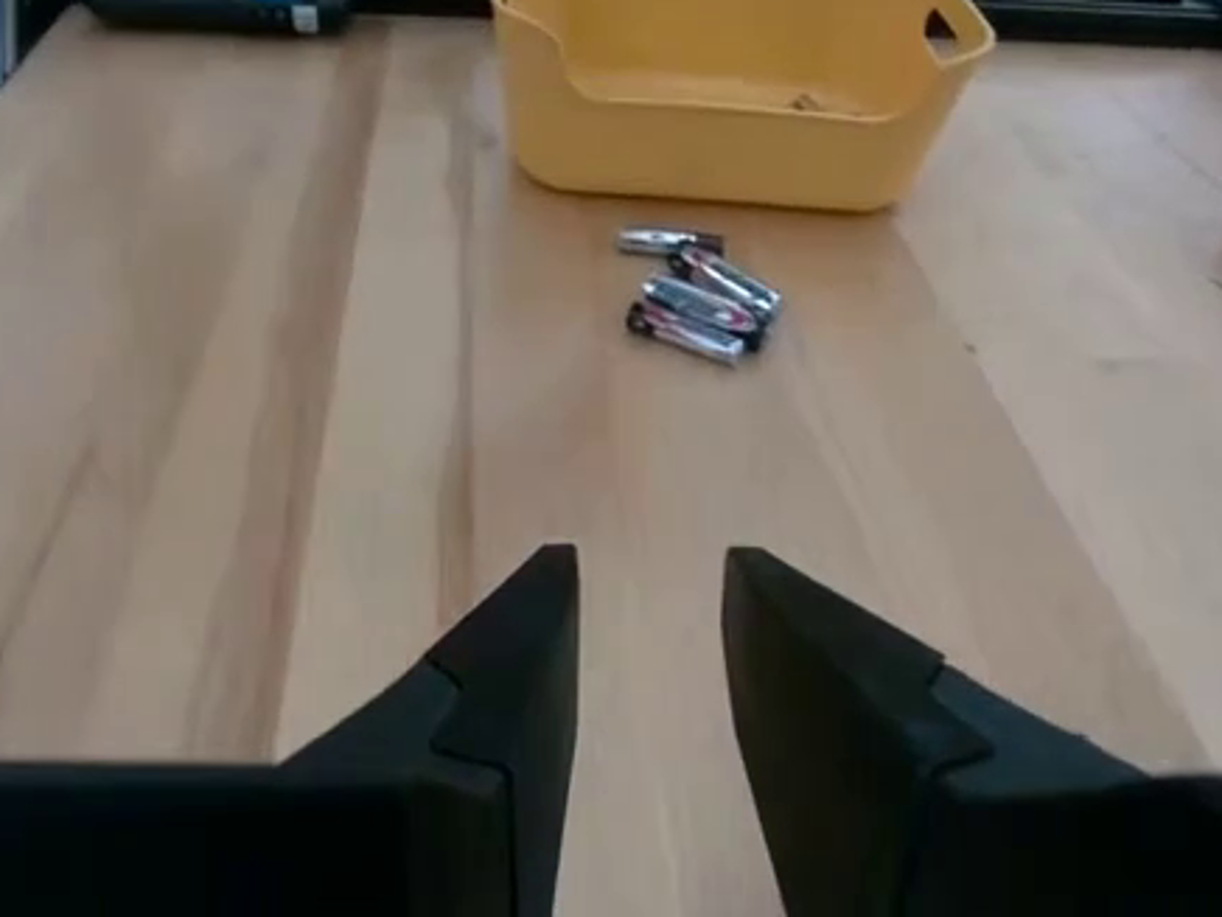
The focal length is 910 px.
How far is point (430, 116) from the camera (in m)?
0.44
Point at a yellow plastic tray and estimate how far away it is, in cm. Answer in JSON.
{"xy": [727, 74], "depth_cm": 47.3}
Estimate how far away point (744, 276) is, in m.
0.34
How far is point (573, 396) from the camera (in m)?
0.31
